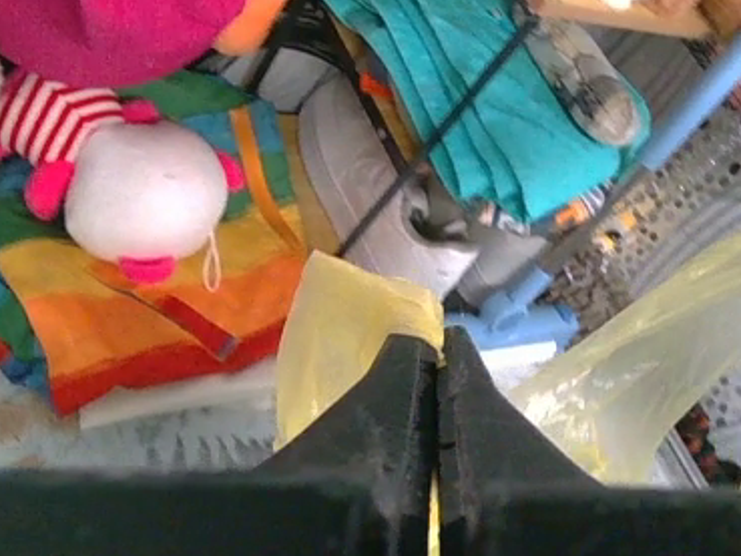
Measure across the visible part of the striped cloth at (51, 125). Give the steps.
True span ≈ 6.0 cm
Edge pixels: (43, 163), (61, 83)
Apparent span = √((61 - 43)² + (163 - 83)²) = 82 px
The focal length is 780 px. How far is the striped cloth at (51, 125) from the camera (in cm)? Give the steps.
Distance = focal length × true span / apparent span = 780 × 6.0 / 82 = 57.1 cm
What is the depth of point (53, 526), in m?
0.033
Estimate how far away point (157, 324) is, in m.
0.568
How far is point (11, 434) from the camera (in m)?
0.523
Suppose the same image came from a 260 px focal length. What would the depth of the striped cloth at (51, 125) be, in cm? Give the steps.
Distance = focal length × true span / apparent span = 260 × 6.0 / 82 = 19.0 cm
